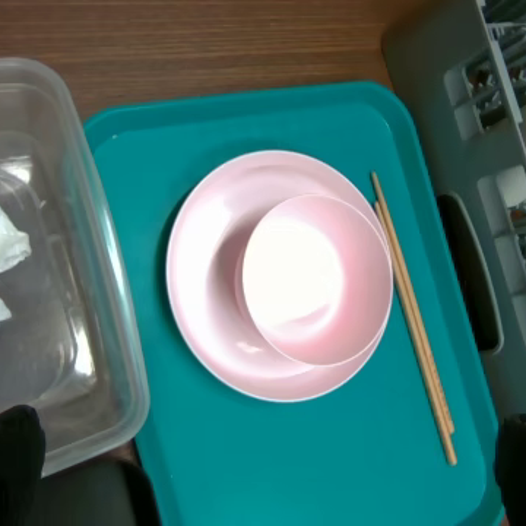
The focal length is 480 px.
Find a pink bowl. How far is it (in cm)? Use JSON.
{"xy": [317, 275], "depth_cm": 37.7}
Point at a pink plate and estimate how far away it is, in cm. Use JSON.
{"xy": [268, 176], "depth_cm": 36.4}
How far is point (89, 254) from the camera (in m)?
0.243
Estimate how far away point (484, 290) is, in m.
0.424
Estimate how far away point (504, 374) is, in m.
0.428
